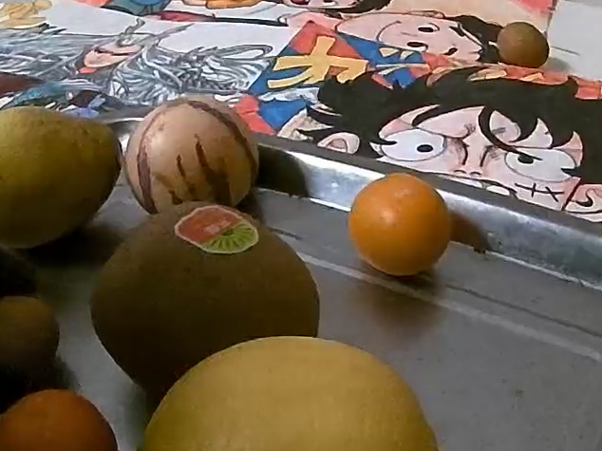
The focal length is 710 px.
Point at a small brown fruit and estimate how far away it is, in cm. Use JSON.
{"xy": [522, 44], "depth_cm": 36.0}
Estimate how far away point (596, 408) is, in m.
0.193
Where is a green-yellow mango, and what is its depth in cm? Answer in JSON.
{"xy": [24, 175], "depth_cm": 23.6}
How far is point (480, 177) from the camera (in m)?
0.288
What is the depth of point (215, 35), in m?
0.416
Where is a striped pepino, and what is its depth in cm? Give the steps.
Location: (191, 151)
Edges: (124, 158), (256, 149)
Size in pixels = √((256 − 124)² + (158 − 149)²) = 132 px
Actual size ≈ 4.9 cm
Depth = focal length × actual size ÷ size in pixels = 710 × 4.9 ÷ 132 = 26.4 cm
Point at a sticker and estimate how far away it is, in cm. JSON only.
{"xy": [218, 230], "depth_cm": 18.4}
